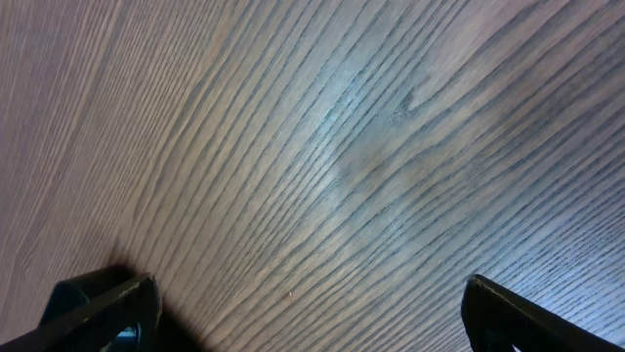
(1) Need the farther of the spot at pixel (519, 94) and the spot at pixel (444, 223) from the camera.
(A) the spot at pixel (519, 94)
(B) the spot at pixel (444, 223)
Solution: B
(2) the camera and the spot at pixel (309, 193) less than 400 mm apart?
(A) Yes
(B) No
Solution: A
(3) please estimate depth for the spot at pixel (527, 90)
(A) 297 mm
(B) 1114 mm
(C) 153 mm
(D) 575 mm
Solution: C
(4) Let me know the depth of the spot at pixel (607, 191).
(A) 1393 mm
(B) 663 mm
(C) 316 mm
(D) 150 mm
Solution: D
